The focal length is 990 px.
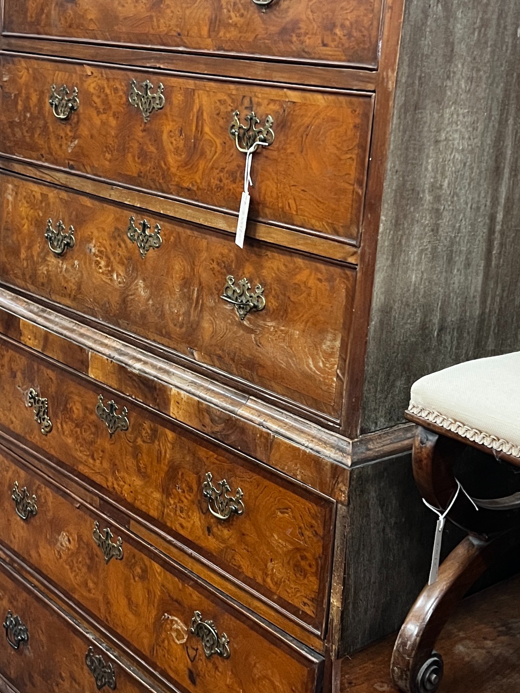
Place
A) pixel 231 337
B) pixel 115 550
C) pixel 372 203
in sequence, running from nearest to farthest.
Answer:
pixel 372 203
pixel 231 337
pixel 115 550

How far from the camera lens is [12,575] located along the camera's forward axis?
83.8 inches

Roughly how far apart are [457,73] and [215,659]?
38.8 inches

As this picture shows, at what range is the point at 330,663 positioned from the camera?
4.70 ft

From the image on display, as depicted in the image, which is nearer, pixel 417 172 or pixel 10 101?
pixel 417 172

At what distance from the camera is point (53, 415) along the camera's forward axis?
1934 mm

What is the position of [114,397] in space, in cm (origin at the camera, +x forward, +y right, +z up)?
(176, -26, -9)

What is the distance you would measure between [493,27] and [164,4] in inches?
21.2

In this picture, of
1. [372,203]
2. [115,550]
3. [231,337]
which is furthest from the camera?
[115,550]

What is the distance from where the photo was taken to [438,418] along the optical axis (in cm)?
125

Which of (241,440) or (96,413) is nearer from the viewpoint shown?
(241,440)

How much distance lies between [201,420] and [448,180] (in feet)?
1.76

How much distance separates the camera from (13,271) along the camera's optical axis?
2033 mm

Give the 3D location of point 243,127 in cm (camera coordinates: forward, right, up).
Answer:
(144, -2, 32)

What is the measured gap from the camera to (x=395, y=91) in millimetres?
1241

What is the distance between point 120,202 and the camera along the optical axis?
171 centimetres

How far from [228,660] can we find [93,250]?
0.74 meters

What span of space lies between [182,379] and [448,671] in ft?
1.96

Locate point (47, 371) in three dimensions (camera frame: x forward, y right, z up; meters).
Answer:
(1.92, -0.41, -0.05)

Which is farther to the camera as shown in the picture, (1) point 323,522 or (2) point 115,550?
(2) point 115,550

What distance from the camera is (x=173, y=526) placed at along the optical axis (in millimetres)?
1676

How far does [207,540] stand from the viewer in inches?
63.3

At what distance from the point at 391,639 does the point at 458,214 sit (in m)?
0.64
